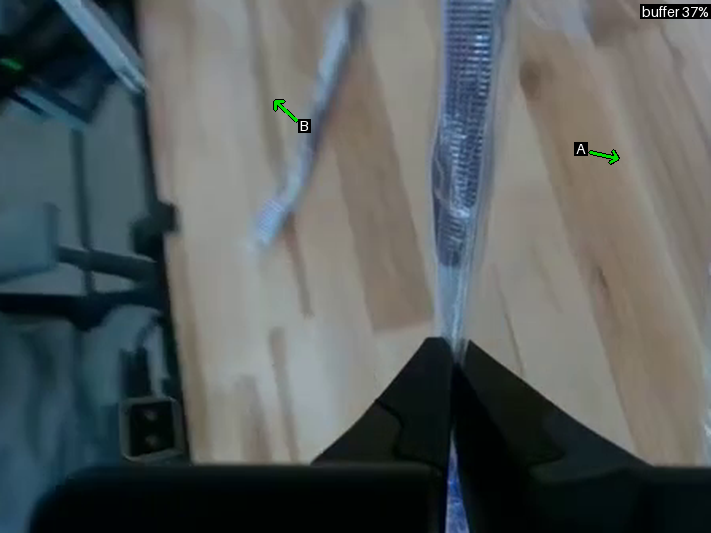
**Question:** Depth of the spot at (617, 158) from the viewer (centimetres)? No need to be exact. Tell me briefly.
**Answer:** I'd estimate 26 cm.

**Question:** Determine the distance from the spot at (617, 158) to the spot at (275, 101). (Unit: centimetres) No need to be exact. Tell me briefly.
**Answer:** About 25 cm apart.

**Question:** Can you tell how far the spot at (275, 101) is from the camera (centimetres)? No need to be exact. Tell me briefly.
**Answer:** 40 cm, roughly.

